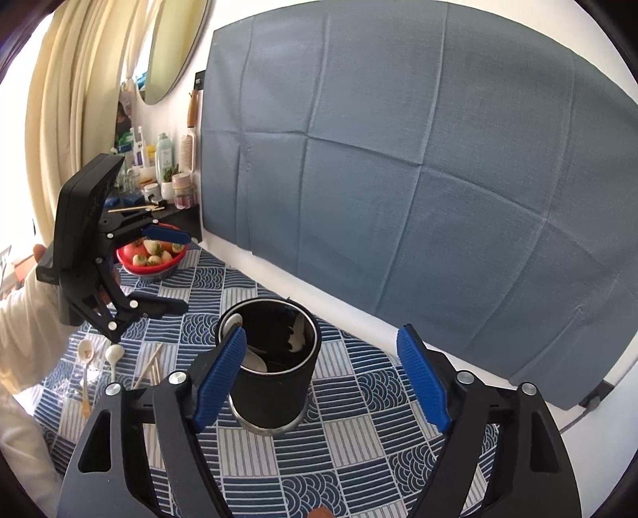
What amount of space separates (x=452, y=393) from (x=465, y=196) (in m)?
0.318

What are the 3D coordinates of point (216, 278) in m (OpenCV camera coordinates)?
(-0.230, 0.031, 0.524)

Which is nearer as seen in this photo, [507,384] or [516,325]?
[516,325]

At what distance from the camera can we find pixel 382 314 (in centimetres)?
47.0

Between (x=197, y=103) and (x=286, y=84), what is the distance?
333mm

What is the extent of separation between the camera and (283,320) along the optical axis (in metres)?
0.282

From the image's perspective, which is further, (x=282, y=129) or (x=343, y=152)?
(x=282, y=129)

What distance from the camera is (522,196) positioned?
247mm

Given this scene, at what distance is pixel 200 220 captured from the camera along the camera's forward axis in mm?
715

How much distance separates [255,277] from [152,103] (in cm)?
81.4

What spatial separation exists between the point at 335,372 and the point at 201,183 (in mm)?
618

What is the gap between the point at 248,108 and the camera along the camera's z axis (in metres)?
0.440

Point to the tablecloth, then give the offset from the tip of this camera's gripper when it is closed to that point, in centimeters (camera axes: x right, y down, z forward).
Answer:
(358,458), offset (5.4, 22.6, 12.4)

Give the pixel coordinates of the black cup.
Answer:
[271, 359]

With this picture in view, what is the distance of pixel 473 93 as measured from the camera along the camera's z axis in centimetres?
22.7

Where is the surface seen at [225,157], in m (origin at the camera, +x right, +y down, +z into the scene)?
(-0.230, -0.266, 0.537)

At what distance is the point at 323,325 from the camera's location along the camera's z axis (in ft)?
1.492

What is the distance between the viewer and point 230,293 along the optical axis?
487 mm

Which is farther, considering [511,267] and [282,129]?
[282,129]

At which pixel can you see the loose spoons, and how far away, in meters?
(115, 353), 0.287 meters
